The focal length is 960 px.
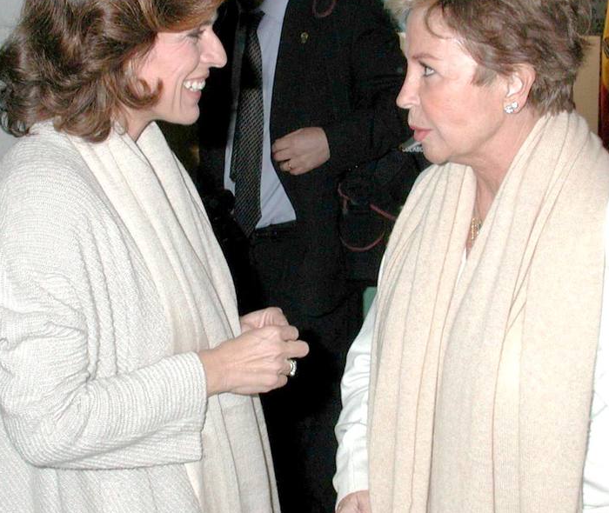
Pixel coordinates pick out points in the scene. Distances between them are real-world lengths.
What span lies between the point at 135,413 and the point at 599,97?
2.15 m

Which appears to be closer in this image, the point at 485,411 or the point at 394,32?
the point at 485,411

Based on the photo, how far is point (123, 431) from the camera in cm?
133

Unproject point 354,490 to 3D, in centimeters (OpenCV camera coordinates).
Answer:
(9, 40, 164)

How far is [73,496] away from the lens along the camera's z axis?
54.6 inches

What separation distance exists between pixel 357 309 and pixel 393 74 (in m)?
0.71

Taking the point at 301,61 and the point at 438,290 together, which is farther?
the point at 301,61

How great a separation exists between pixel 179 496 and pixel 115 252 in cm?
37

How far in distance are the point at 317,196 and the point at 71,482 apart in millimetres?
1441

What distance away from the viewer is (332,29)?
2755mm

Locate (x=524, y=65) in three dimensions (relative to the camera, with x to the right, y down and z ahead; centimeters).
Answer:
(33, -28, 144)

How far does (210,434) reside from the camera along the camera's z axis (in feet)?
4.87

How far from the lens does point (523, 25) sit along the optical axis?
142 centimetres

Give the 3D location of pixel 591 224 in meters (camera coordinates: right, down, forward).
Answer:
(0.40, -0.04, 1.34)

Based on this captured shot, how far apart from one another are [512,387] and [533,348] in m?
0.07

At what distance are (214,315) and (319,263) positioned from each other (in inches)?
46.9

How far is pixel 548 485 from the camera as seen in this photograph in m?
1.33

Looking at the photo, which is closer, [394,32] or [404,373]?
[404,373]

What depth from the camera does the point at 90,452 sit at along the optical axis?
1.32 m

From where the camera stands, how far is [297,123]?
2.74 metres

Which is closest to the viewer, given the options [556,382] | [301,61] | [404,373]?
[556,382]

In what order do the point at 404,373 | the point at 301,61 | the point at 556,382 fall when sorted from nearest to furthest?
the point at 556,382
the point at 404,373
the point at 301,61

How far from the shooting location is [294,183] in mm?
2688
